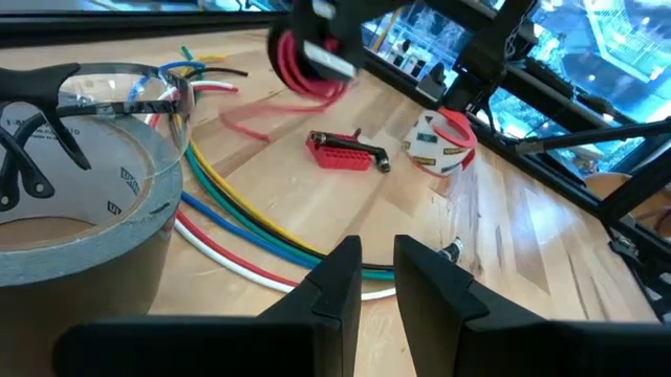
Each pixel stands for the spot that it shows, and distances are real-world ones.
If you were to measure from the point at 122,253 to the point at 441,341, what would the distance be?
107 mm

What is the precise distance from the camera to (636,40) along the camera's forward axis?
8.814 feet

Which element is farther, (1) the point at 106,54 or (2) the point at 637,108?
(2) the point at 637,108

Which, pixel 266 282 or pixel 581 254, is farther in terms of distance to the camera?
pixel 581 254

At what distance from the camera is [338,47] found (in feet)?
0.839

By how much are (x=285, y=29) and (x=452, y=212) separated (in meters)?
0.278

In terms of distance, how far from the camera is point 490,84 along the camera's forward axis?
0.622 meters

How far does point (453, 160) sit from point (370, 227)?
19.6 centimetres

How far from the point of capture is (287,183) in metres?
0.305

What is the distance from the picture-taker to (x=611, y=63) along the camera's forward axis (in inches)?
110.33

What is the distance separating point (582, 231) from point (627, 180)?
170 millimetres

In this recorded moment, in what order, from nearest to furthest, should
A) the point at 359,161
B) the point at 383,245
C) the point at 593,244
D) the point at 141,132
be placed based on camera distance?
the point at 141,132 → the point at 383,245 → the point at 359,161 → the point at 593,244

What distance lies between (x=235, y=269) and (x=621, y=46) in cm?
367.6

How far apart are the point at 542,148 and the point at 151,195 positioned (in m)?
0.683

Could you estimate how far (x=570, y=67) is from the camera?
115.43 inches

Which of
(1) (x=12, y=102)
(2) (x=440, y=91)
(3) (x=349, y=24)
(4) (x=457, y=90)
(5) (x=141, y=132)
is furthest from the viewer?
(2) (x=440, y=91)

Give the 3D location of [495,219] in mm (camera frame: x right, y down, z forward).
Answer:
(206, 36, 446)

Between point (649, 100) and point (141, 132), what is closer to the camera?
point (141, 132)

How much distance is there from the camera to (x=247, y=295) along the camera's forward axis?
0.208 m

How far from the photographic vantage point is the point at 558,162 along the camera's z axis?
0.714 m

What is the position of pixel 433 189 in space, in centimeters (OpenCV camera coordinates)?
(12.0, -0.4, 42.9)

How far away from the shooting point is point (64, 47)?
0.992ft

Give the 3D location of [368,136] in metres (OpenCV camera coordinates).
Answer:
(0.040, -0.074, 0.457)
